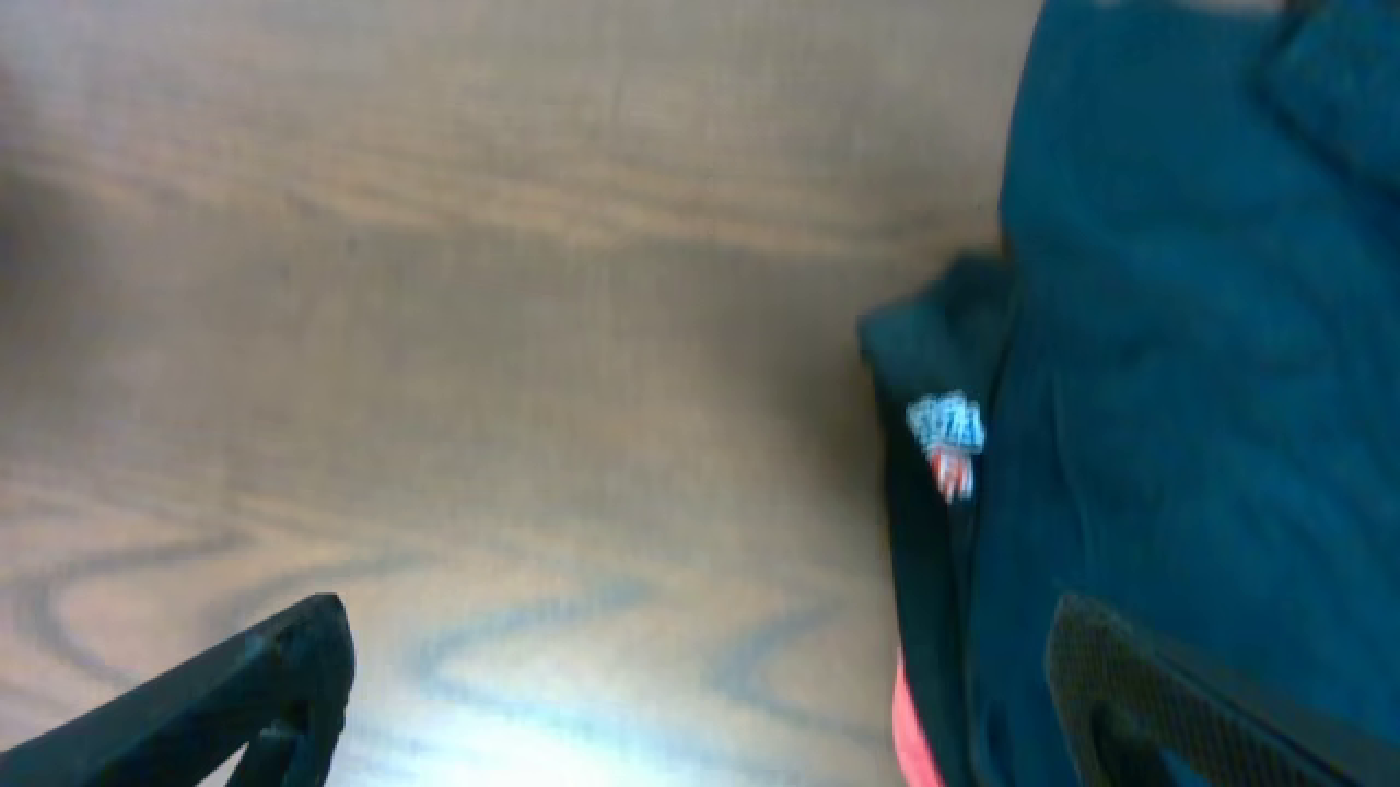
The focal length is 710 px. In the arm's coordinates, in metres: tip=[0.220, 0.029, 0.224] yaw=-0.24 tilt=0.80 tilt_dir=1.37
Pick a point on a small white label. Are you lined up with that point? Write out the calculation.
Small white label: at (946, 436)
Going straight down, the gripper lands at: (714, 661)
Error right in the picture ~ 0.102 m
Error up in the picture ~ 0.095 m
Picture right, in the arm's axes = (cos(yaw), sin(yaw)) = (cos(-0.24), sin(-0.24)) = (0.971, -0.238)
Picture up, in the arm's axes = (-sin(yaw), cos(yaw)) = (0.238, 0.971)
Move = error right * picture right + error up * picture up = 0.102 * (0.971, -0.238) + 0.095 * (0.238, 0.971) = (0.122, 0.068) m
Target = tip + move = (0.220, 0.029) + (0.122, 0.068) = (0.342, 0.097) m
Distance to move = sqrt(0.122**2 + 0.068**2) = 0.140 m
Lined up (within 0.02 m)? 0.140 >= 0.02, so no
